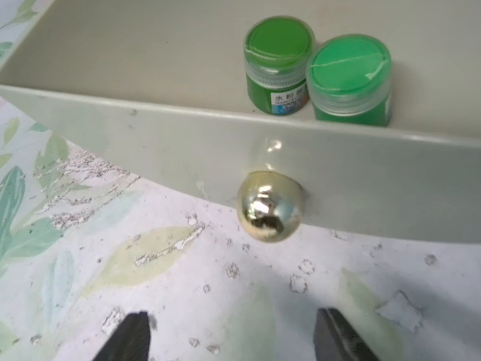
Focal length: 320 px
Estimate the brass knob's real width, not how big it looks in the image.

The brass knob: about 0.022 m.

